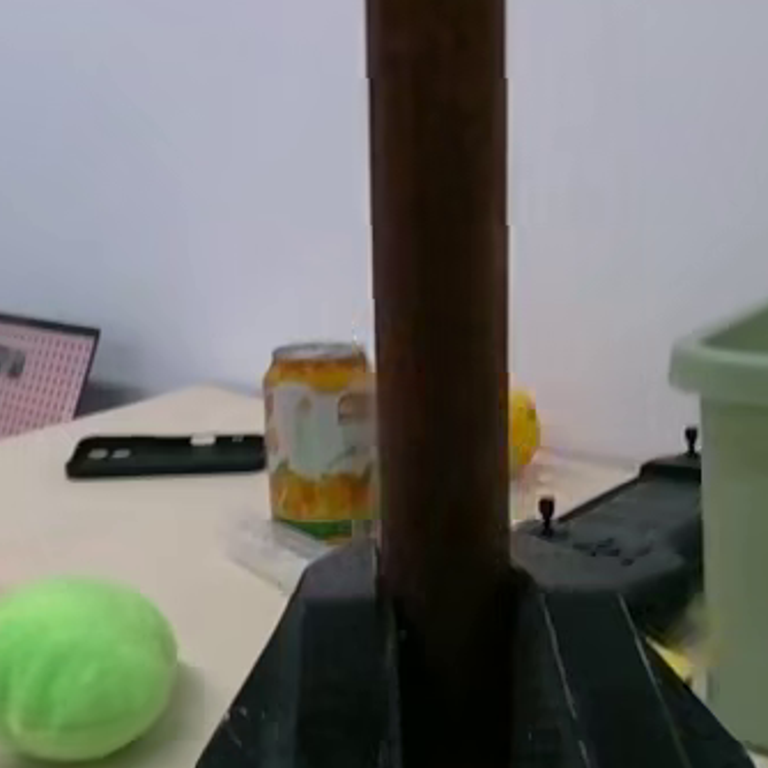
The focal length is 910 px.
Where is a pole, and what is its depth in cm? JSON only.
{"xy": [435, 394], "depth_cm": 7.7}
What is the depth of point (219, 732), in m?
0.07
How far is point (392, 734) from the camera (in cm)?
6.4
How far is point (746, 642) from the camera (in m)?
0.32
